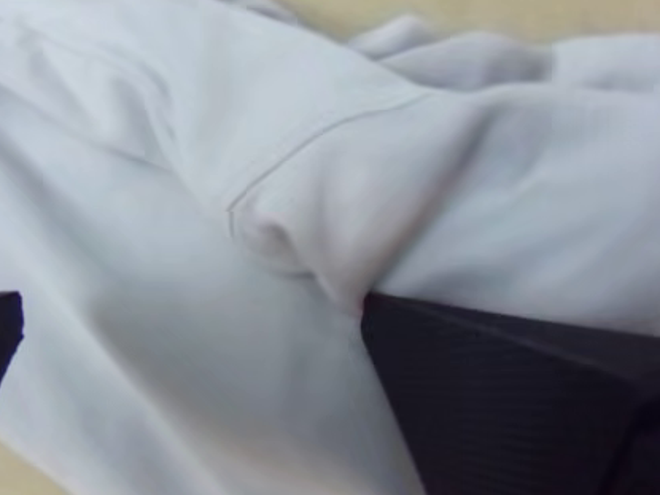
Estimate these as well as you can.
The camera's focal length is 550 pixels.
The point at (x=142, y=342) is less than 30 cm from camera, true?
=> yes
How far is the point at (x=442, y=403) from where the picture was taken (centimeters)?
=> ~8.8 cm
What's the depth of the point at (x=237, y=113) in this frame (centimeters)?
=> ~13.5 cm
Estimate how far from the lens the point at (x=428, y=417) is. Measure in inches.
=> ~3.6 in
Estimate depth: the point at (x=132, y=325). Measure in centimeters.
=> ~13.9 cm
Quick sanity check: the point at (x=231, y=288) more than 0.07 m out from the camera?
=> yes
